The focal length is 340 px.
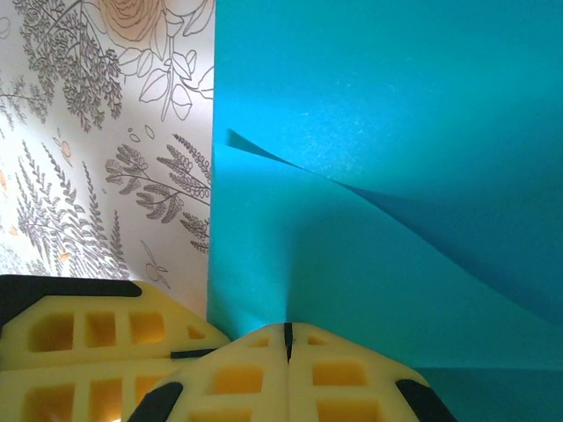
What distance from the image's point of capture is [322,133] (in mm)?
70

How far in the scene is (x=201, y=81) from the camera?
3.60 inches

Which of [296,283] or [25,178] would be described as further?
[25,178]

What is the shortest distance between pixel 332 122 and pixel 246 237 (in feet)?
0.134

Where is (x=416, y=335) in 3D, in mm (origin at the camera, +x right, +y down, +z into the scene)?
(27, 26, 70)

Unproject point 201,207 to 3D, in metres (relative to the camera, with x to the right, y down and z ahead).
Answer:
(-0.026, -0.001, 0.107)

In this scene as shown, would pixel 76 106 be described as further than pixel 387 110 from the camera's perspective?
Yes

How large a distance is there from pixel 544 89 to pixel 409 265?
0.119ft

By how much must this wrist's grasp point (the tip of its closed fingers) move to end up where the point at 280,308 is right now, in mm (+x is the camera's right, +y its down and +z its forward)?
(-2, -9, 0)

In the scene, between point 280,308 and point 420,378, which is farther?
point 280,308

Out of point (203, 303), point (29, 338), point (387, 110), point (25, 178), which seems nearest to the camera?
point (387, 110)

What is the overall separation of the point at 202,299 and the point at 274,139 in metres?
0.070

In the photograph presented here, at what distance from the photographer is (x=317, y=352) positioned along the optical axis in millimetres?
73

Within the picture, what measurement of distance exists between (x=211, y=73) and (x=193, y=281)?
0.232 feet

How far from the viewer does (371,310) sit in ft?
0.247

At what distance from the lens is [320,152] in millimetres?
72

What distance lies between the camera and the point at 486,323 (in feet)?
0.203

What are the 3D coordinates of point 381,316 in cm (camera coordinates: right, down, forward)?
(2.1, 2.3, 7.4)

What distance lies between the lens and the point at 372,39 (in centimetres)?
6.0

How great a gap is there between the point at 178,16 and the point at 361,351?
0.095 metres

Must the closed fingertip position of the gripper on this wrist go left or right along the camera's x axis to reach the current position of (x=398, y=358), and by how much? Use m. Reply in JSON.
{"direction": "right", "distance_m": 0.024}

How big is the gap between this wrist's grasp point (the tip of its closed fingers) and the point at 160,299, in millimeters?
45

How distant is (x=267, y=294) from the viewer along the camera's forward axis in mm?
95

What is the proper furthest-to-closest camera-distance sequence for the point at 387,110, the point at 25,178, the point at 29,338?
the point at 25,178 > the point at 29,338 > the point at 387,110

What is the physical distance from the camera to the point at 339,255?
3.02 inches

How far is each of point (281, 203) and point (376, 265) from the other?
0.087 ft

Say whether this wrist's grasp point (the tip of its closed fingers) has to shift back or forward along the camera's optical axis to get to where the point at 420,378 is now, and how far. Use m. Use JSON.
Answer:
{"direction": "back", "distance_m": 0.030}
